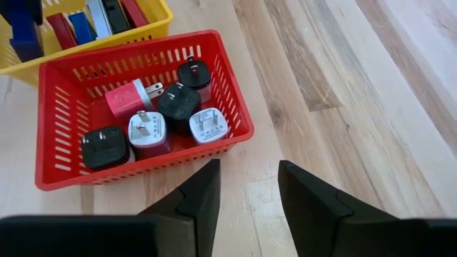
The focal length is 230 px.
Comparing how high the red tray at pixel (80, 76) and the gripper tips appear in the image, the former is higher.
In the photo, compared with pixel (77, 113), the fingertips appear lower.
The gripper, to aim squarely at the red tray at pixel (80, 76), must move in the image up.
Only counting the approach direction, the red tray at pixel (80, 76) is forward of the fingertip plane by 12.0 cm.
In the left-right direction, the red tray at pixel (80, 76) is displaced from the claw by 14.8 cm left.
